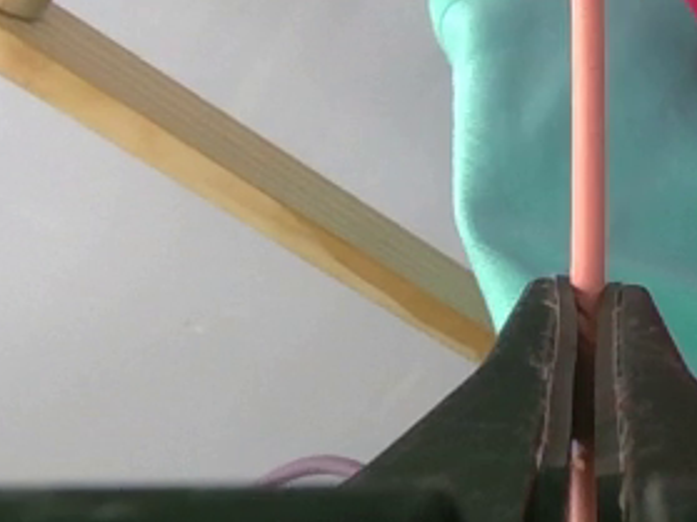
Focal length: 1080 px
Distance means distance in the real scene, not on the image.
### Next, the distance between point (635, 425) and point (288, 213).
35.4 centimeters

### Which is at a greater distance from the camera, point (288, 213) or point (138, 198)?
Point (138, 198)

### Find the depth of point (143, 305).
68.3 centimeters

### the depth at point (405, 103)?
59.6 centimeters

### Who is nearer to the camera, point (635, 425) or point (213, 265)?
Point (635, 425)

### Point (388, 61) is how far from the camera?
58.5 centimeters

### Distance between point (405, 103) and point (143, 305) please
20.4 centimeters

